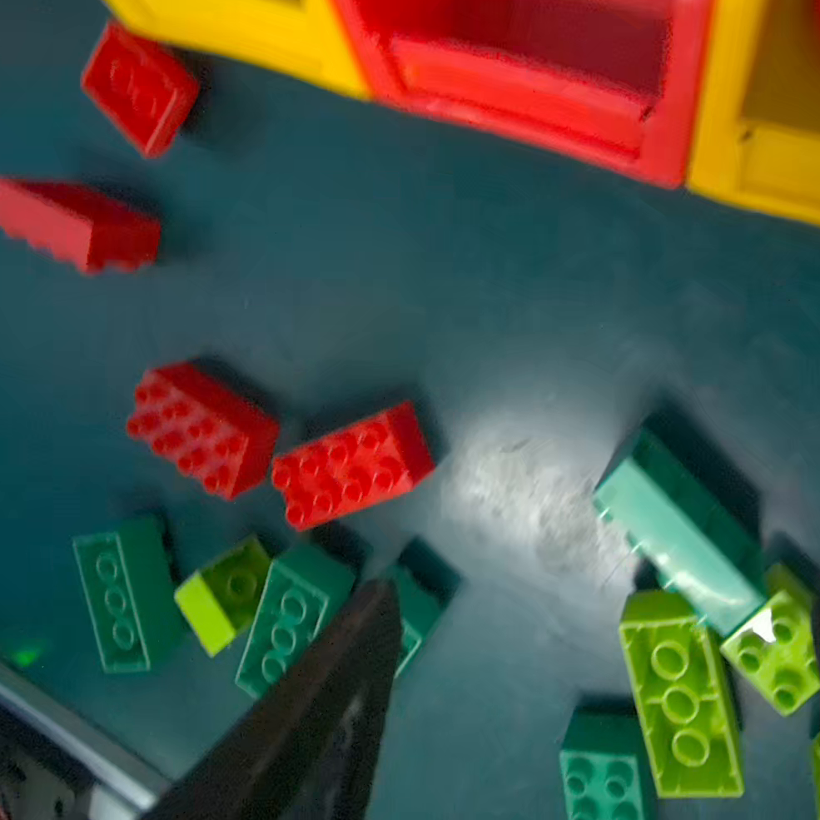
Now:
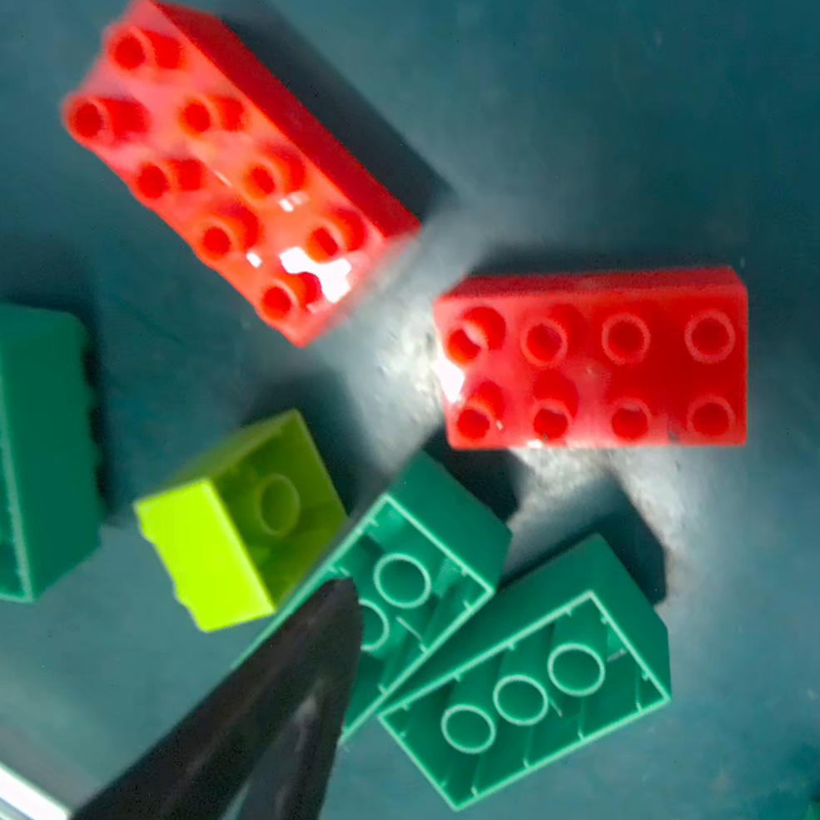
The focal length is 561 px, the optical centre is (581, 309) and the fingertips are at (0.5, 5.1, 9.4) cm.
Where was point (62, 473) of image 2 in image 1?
[158, 598]
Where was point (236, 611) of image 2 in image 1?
[221, 640]
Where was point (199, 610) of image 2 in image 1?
[207, 645]
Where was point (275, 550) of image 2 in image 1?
[240, 607]
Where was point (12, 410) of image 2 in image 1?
[128, 566]
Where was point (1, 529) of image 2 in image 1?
[134, 632]
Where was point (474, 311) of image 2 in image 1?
[285, 459]
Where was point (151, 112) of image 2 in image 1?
[155, 416]
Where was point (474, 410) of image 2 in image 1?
[293, 506]
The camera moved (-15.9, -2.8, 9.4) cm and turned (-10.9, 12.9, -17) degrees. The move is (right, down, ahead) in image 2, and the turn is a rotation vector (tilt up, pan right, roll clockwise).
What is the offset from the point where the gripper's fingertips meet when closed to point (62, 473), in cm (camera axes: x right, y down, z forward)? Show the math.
In image 1: (158, 598)
Lens distortion: small
With the camera's turn undone = (158, 598) rotated by (10.9, -12.9, 17) degrees = (-114, 352)
Shift in x = -114 - 62 = -176 px
Pixels from centre = -114 - 581 = -695 px
Depth = (focal length * move right - pixels from centre * move ahead) / shift = (561 * (-15.9) - (-695) * 9.4) / (-176) = (-8919.9 - (-6533)) / (-176) = -2386.9 / (-176) = 13.6 cm
Right of the camera ≈ -12.6 cm
Down from the camera ≈ 3.7 cm
From the fingertips = (right, down, depth) - fingertips = (-12.6, 3.7, 13.6) - (0.5, 5.1, 9.4) = (-13.1, -1.4, 4.2) cm
Would the fingertips close on that exact spot? no
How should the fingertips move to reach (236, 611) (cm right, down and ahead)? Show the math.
In image 1: (221, 640)
Lens distortion: small
With the camera's turn undone = (221, 640) rotated by (10.9, -12.9, 17) degrees = (-32, 413)
Shift in x = -32 - 236 = -268 px
Pixels from centre = -32 - 581 = -613 px
Depth = (focal length * move right - pixels from centre * move ahead) / shift = (561 * (-15.9) - (-613) * 9.4) / (-268) = (-8919.9 - (-5762.2)) / (-268) = -3157.7 / (-268) = 11.8 cm
Right of the camera ≈ -7.3 cm
Down from the camera ≈ 5.9 cm
From the fingertips = (right, down, depth) - fingertips = (-7.3, 5.9, 11.8) - (0.5, 5.1, 9.4) = (-7.8, 0.8, 2.4) cm
Would the fingertips close on that exact spot? no
